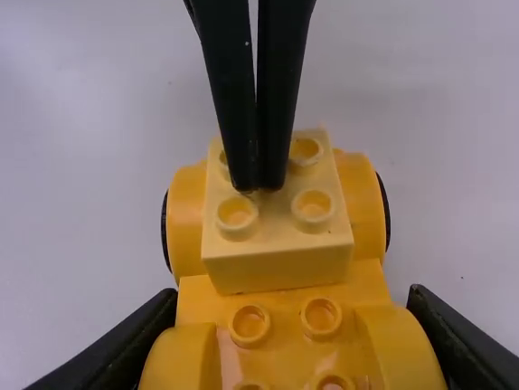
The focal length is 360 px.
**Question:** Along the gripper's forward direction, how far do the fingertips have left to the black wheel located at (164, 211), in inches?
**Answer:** Around 0.3 inches.

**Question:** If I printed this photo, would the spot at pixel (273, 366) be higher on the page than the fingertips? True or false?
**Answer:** False.

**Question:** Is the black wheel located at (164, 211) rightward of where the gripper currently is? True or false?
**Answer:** False.

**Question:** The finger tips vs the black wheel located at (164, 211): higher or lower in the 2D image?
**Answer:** Lower.

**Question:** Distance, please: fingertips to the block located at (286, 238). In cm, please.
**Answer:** Around 3.3 centimetres.

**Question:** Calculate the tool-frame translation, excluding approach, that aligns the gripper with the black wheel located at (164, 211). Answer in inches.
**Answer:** 1.3 inches left; 1.0 inches up.

